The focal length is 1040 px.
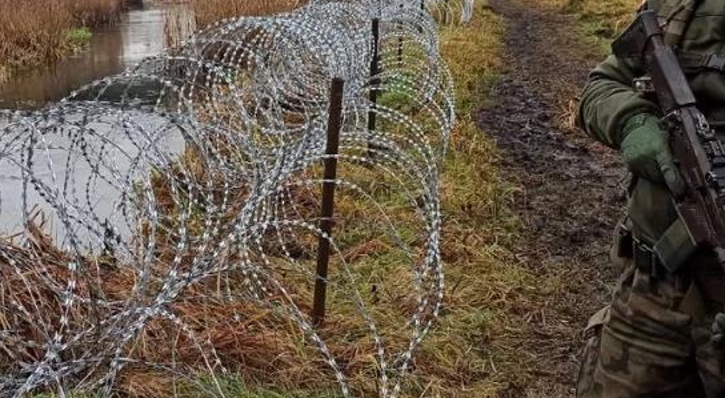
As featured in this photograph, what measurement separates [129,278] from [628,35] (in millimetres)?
2728

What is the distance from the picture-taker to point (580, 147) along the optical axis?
8.48 m

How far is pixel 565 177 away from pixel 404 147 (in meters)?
1.24

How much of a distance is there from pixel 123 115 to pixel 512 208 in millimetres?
3542

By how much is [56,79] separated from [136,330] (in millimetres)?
12695

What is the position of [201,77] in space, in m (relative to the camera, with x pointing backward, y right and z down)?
(-12.39, -1.95, -1.47)

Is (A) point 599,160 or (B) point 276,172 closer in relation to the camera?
(B) point 276,172

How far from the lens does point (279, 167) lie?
3708 millimetres

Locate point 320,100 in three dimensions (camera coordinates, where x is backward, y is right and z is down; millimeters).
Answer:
(-6358, -262, -605)

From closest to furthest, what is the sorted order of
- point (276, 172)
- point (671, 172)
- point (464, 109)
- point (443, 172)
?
point (671, 172) → point (276, 172) → point (443, 172) → point (464, 109)

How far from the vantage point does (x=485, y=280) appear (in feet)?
17.7

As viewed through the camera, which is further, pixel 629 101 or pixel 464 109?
pixel 464 109

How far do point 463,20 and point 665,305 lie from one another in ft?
44.9

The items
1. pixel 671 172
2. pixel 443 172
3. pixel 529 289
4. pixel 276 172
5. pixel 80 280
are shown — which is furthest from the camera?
pixel 443 172

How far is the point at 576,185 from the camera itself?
7.32m

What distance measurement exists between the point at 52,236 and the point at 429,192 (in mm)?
2141

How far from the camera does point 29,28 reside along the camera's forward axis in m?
16.1

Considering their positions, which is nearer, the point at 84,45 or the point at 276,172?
the point at 276,172

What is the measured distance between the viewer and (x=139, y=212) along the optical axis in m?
4.38

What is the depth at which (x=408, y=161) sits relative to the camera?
13.8ft

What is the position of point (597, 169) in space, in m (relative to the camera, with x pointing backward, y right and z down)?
(-7.79, 1.67, -0.22)

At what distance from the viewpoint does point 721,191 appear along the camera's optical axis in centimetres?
219

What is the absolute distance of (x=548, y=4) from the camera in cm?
2078
